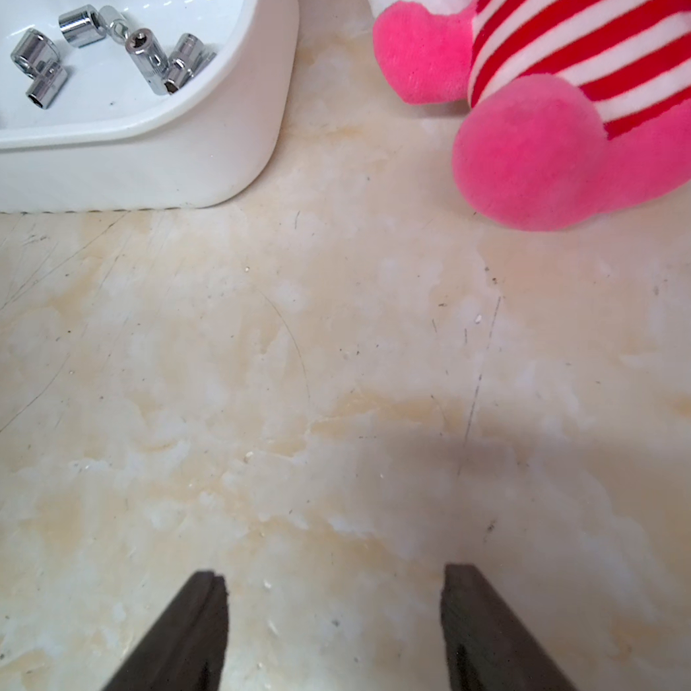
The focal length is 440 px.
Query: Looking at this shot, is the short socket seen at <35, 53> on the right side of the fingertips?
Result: no
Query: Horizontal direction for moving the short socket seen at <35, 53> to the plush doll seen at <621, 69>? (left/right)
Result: right
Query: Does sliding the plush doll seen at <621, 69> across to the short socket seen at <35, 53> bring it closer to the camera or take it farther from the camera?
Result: farther
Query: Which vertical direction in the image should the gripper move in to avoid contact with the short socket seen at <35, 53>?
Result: down
